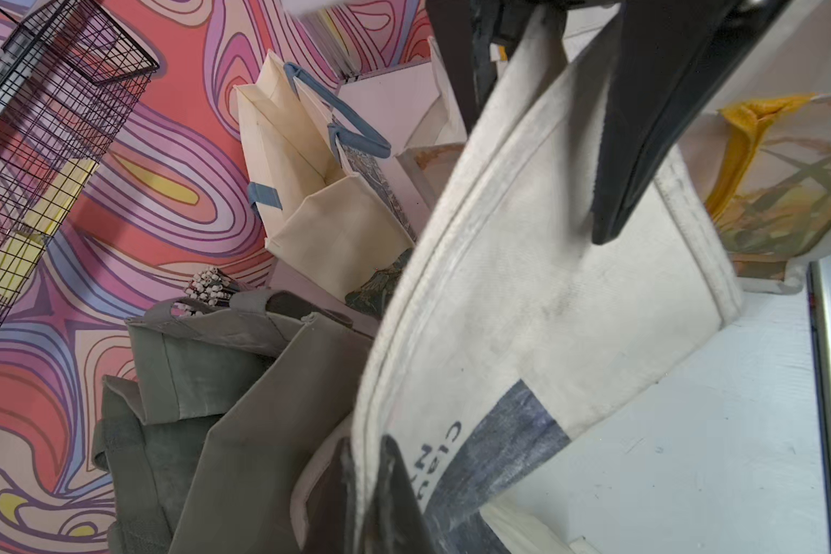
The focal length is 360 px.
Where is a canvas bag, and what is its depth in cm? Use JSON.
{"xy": [337, 233], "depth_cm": 39.9}
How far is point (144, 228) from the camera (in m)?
0.566
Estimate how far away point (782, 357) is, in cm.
32.5
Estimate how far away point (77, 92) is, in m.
0.473
